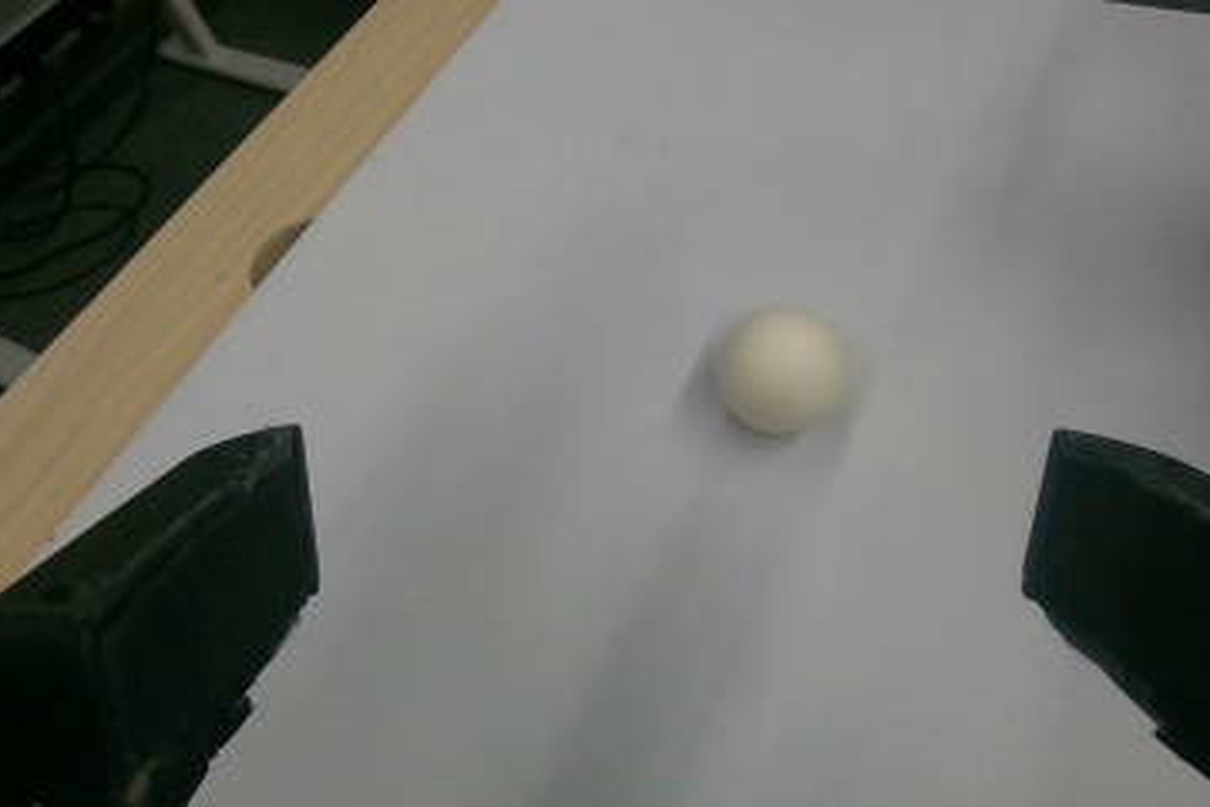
Q: Does the ball have a width larger than 80 millimetres?
A: no
